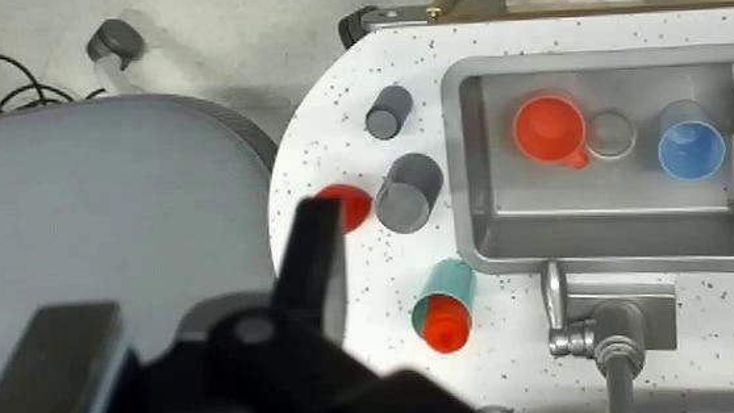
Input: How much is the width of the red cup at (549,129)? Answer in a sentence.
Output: The estimated width of the red cup at (549,129) is 6 cm.
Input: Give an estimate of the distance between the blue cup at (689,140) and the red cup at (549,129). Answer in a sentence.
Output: A straight line from the blue cup at (689,140) to the red cup at (549,129) would be 12 cm long.
